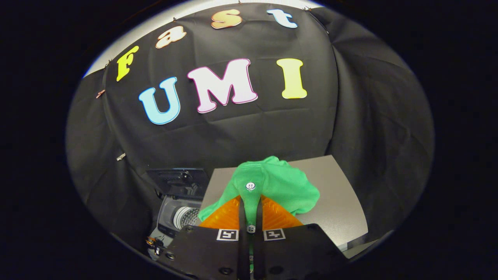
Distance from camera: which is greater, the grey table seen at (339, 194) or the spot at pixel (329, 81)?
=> spot at pixel (329, 81)
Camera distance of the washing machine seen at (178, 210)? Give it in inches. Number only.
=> 21
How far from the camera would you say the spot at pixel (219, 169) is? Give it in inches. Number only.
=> 16
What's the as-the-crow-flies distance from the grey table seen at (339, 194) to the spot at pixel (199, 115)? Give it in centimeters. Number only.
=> 79
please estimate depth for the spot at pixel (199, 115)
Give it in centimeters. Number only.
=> 71
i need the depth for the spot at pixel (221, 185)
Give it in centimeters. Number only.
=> 35
